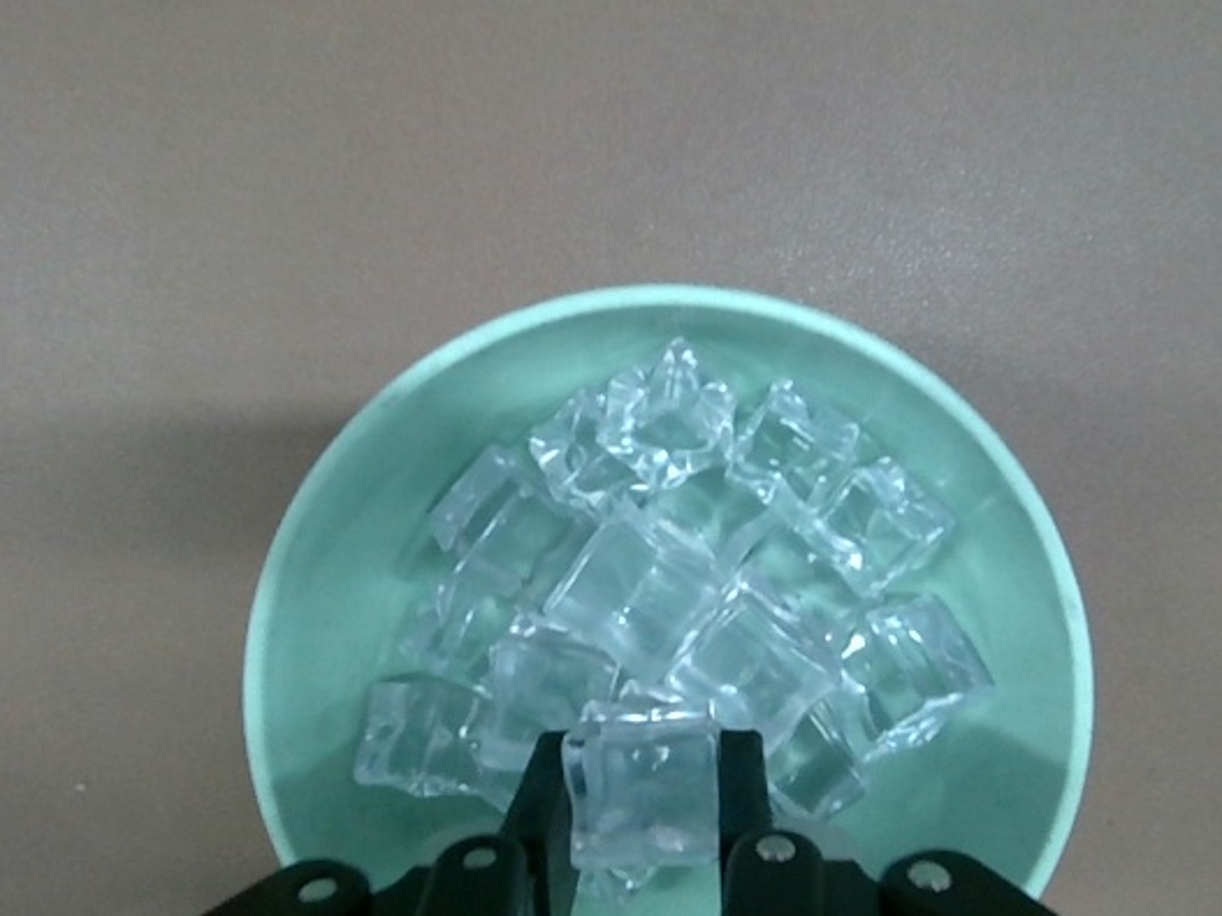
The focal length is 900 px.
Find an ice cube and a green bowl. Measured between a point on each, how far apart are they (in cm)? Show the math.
Ice cube: at (416, 747), depth ≈ 16.2 cm
Green bowl: at (993, 789), depth ≈ 15.3 cm
Difference across the image ≈ 10.2 cm
Depth difference = 16.2 - 15.3 = 0.9 cm
Straight-line distance = sqrt(difference across the image^2 + depth difference^2) = sqrt(10.2^2 + 0.9^2) = 10.2 cm
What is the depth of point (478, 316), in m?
0.186
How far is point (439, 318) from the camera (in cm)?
18.6
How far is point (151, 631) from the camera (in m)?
0.193
